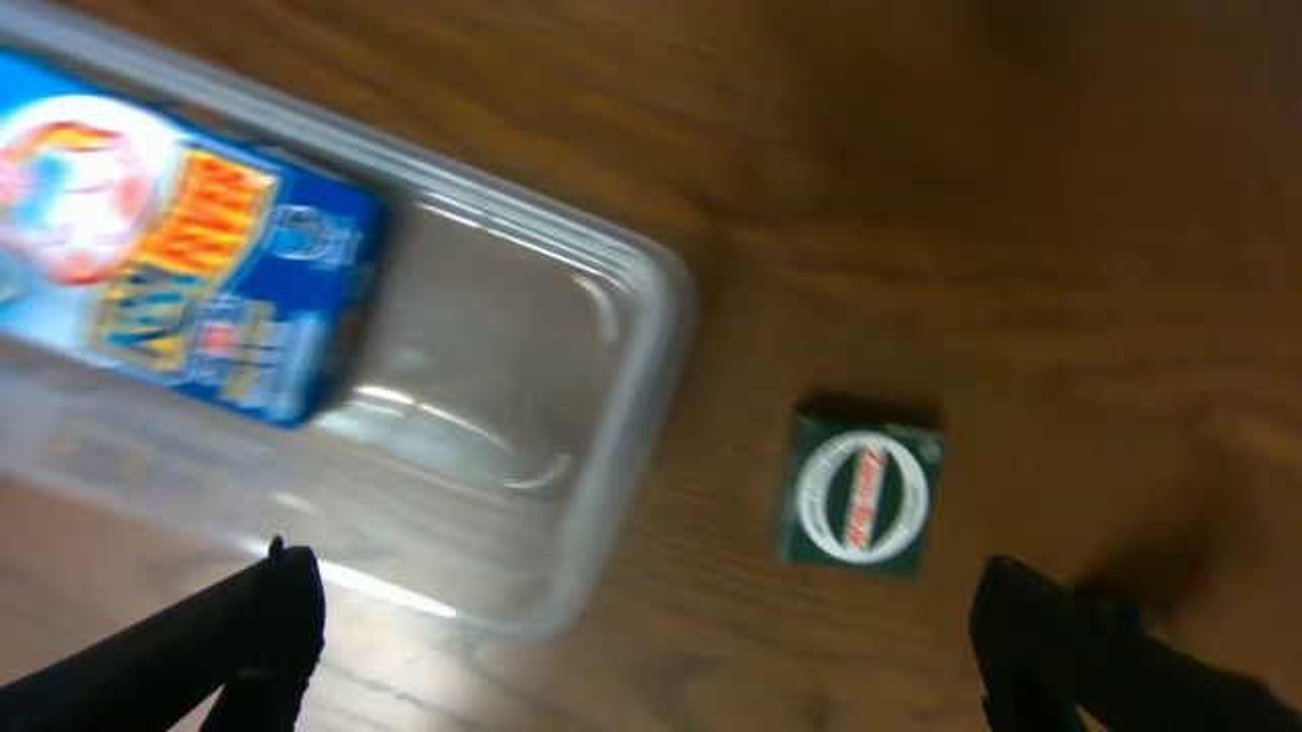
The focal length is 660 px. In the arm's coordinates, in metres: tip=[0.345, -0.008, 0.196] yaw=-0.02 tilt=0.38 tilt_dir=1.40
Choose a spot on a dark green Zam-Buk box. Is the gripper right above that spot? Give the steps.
Dark green Zam-Buk box: at (865, 448)
Going straight down, the gripper lands at: (620, 417)
Offset right in the picture ≈ 0.103 m
Offset up in the picture ≈ -0.010 m
Picture right, in the arm's axes = (cos(yaw), sin(yaw)) = (cos(-0.02), sin(-0.02)) = (1.000, -0.020)
Picture up, in the arm's axes = (-sin(yaw), cos(yaw)) = (0.020, 1.000)
Move = offset right × picture right + offset up × picture up = 0.103 × (1.000, -0.020) + (-0.010) × (0.020, 1.000) = (0.103, -0.012) m
New position = tip + move = (0.345, -0.008) + (0.103, -0.012) = (0.448, -0.020) m
Length of the move = √(0.103² + (-0.012)²) = 0.104 m
Lined up (within 0.02 m)? 0.104 ≥ 0.02, so no
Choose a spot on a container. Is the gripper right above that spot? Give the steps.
Container: at (454, 480)
Going straight down, the gripper lands at: (620, 417)
Offset right in the picture ≈ -0.075 m
Offset up in the picture ≈ -0.029 m
Picture right, in the arm's axes = (cos(yaw), sin(yaw)) = (cos(-0.02), sin(-0.02)) = (1.000, -0.020)
Picture up, in the arm's axes = (-sin(yaw), cos(yaw)) = (0.020, 1.000)
Move = offset right × picture right + offset up × picture up = -0.075 × (1.000, -0.020) + (-0.029) × (0.020, 1.000) = (-0.076, -0.028) m
New position = tip + move = (0.345, -0.008) + (-0.076, -0.028) = (0.269, -0.036) m
Length of the move = √((-0.076)² + (-0.028)²) = 0.081 m
Lined up (within 0.02 m)? 0.081 ≥ 0.02, so no
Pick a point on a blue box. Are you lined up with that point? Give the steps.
Blue box: at (192, 247)
Going straight down, the gripper lands at: (620, 417)
Offset right in the picture ≈ -0.170 m
Offset up in the picture ≈ 0.073 m
Picture right, in the arm's axes = (cos(yaw), sin(yaw)) = (cos(-0.02), sin(-0.02)) = (1.000, -0.020)
Picture up, in the arm's axes = (-sin(yaw), cos(yaw)) = (0.020, 1.000)
Move = offset right × picture right + offset up × picture up = -0.170 × (1.000, -0.020) + 0.073 × (0.020, 1.000) = (-0.169, 0.076) m
New position = tip + move = (0.345, -0.008) + (-0.169, 0.076) = (0.176, 0.068) m
Length of the move = √((-0.169)² + 0.076²) = 0.185 m
Lined up (within 0.02 m)? 0.185 ≥ 0.02, so no
